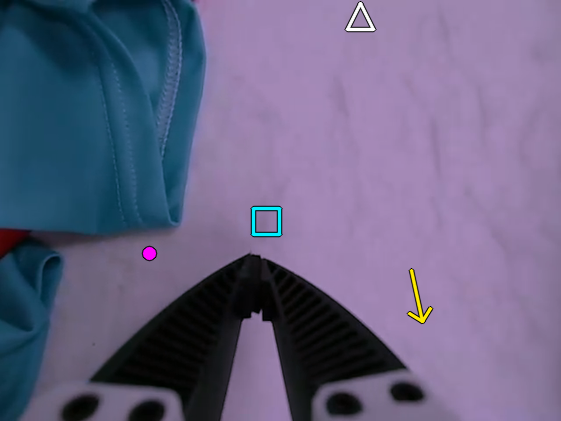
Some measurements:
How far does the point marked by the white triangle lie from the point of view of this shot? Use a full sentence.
The point marked by the white triangle is at a depth of 155 millimetres.
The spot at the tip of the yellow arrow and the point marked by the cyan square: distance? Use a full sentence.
Between the spot at the tip of the yellow arrow and the point marked by the cyan square, the distance is 66 millimetres.
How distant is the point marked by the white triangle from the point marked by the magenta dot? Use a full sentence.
From the point marked by the magenta dot to the point marked by the white triangle it is 122 millimetres.
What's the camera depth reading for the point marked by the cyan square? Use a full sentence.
From the viewpoint of this photo, the point marked by the cyan square is 148 millimetres away.
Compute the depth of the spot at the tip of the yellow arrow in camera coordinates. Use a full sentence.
The range from the camera to the spot at the tip of the yellow arrow is 141 millimetres.
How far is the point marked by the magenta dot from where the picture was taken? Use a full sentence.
The z-distance from the camera to the point marked by the magenta dot is 149 millimetres.
